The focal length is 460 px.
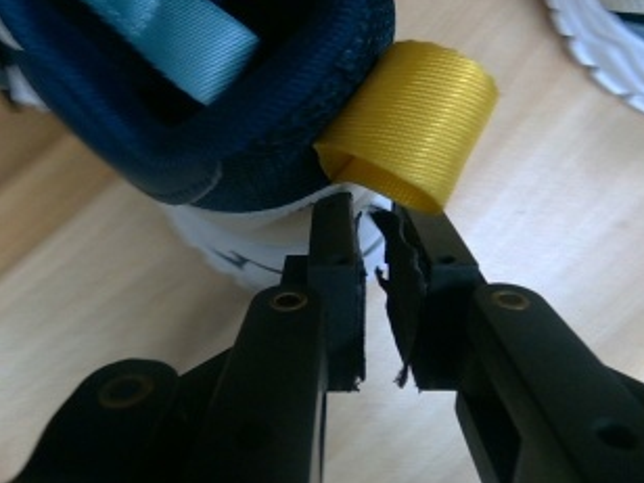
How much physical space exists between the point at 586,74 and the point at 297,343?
18.4 cm

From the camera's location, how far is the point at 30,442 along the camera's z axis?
0.542ft

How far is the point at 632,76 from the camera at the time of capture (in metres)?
0.17

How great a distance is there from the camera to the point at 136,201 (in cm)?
17.2

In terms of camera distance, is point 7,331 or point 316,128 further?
point 7,331

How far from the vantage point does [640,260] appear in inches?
7.12

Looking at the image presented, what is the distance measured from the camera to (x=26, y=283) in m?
0.17

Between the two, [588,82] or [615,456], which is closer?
[615,456]

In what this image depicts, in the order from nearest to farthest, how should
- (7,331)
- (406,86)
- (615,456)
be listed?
(615,456) < (406,86) < (7,331)

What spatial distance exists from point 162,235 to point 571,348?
0.476 ft

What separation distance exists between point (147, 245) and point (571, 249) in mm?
166

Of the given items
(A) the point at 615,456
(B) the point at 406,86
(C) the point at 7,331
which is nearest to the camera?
(A) the point at 615,456

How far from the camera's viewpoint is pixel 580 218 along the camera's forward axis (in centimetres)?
18.1

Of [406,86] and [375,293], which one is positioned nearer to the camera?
[406,86]

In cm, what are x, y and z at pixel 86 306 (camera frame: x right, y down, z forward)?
(-8.6, 2.4, 16.9)

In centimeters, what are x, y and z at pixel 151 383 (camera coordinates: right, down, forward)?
(-2.3, 1.9, 6.1)

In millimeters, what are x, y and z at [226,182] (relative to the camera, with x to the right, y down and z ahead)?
(-23, -14, 111)

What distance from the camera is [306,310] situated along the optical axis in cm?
7.5

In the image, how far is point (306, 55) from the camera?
0.309ft

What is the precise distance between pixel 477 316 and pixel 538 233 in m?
0.12

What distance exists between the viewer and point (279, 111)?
97 millimetres

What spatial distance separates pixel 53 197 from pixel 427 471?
0.570 ft

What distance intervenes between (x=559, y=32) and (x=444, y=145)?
0.14m
